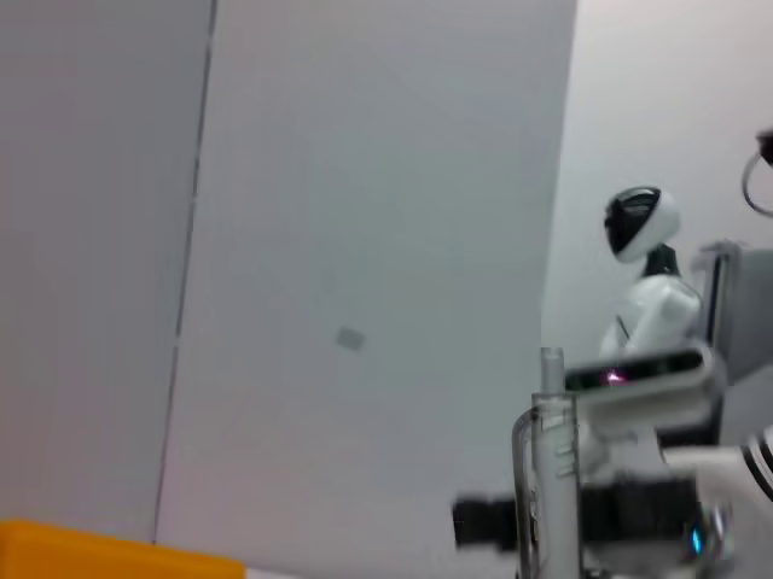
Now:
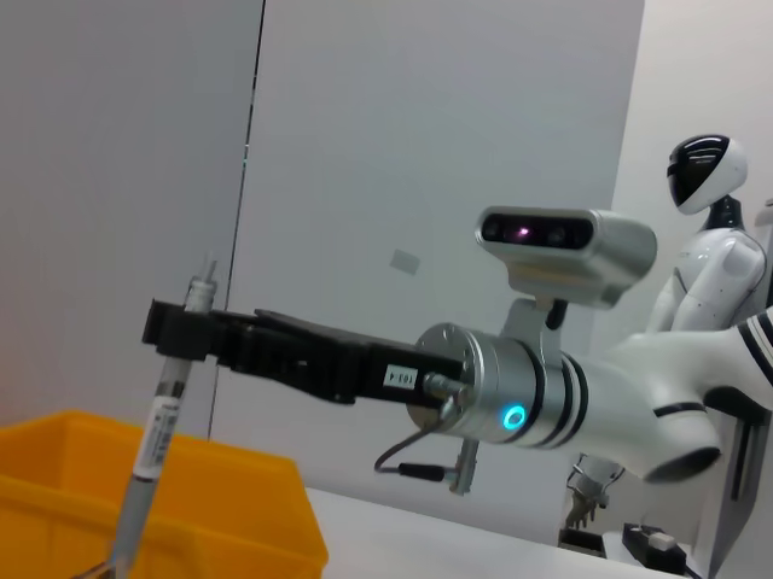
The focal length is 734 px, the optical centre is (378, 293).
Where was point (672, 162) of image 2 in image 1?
[608, 214]
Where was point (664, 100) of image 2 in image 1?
[598, 153]
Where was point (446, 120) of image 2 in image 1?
[385, 199]
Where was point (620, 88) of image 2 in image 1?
[548, 168]
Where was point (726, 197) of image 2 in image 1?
[661, 245]
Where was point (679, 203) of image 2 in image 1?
[616, 252]
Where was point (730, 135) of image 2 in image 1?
[662, 187]
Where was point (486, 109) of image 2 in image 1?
[423, 188]
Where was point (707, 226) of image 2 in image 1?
[644, 273]
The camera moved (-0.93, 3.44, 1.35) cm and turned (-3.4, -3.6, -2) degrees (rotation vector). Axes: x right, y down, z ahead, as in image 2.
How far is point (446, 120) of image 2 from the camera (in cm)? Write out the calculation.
Same point in image 1: (385, 199)
Lens distortion: small
Without the rotation = (385, 199) rotated by (3.4, 3.6, 2) degrees = (436, 155)
Parallax in y = 155 - 120 = 35 px
Pixels from centre = 155 - 293 = -138 px
Depth = (focal length * move down - pixels from centre * move ahead) / parallax = (734 * 3.44 - (-138) * 1.35) / 35 = (2524.96 - (-186.3)) / 35 = 2711.26 / 35 = 77.5 cm
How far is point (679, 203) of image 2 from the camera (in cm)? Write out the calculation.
Same point in image 1: (616, 252)
Lens distortion: small
Without the rotation = (616, 252) rotated by (3.4, 3.6, 2) degrees = (672, 216)
Parallax in y = 216 - 203 = 13 px
Pixels from centre = 216 - 293 = -77 px
Depth = (focal length * move down - pixels from centre * move ahead) / parallax = (734 * 3.44 - (-77) * 1.35) / 13 = (2524.96 - (-103.95)) / 13 = 2628.91 / 13 = 202.2 cm
